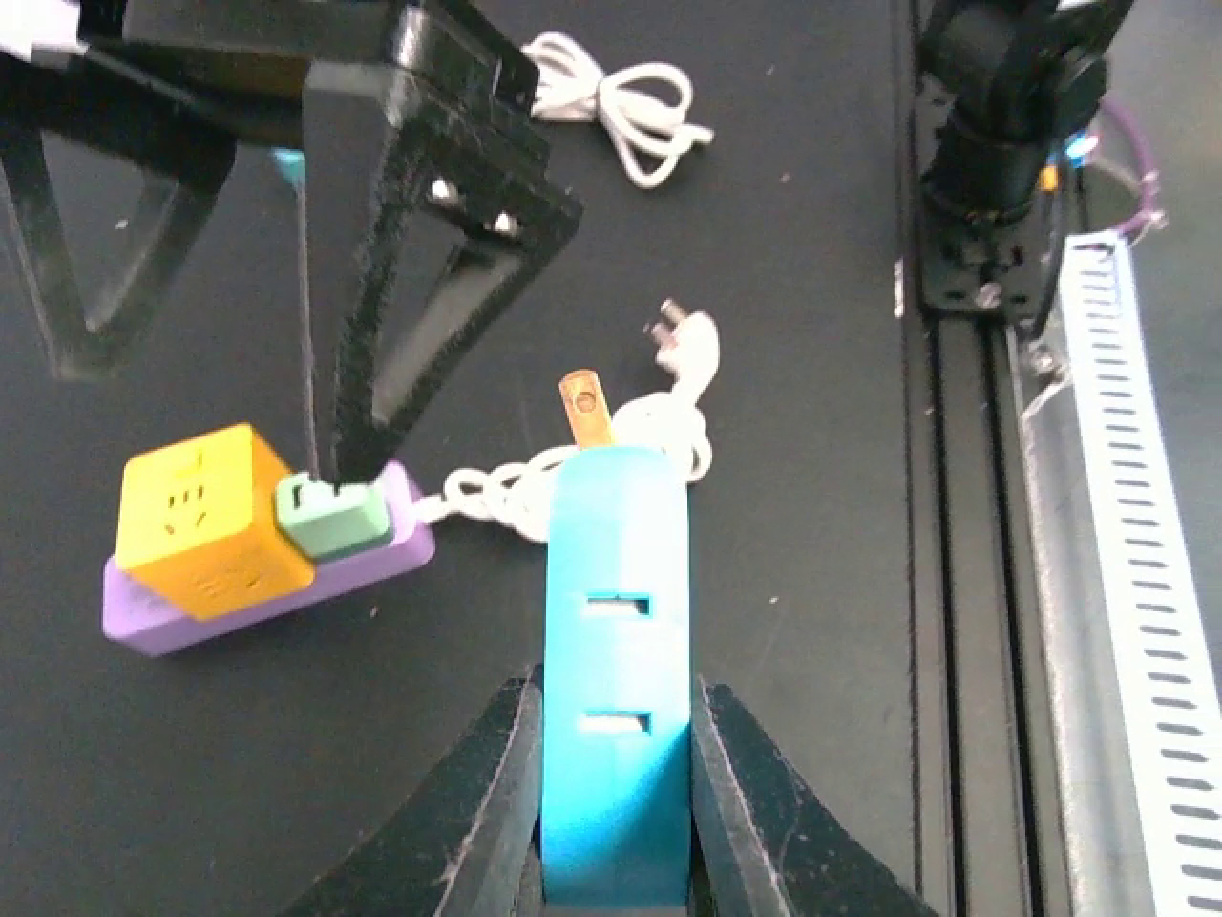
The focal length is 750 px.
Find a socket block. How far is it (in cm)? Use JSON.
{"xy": [201, 539], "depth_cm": 30.7}
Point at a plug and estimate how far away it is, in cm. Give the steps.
Location: (690, 344)
Opposite edges: (650, 327), (716, 371)
Apparent size = √((716 − 650)² + (371 − 327)²) = 79 px
Real size ≈ 4.3 cm
Distance from the camera = focal length × real size ÷ apparent size = 750 × 4.3 ÷ 79 = 40.8 cm
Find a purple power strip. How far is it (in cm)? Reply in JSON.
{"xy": [142, 621], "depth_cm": 35.6}
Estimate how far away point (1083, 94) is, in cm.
35.5
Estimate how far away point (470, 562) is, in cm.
39.4
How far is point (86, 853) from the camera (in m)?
0.34
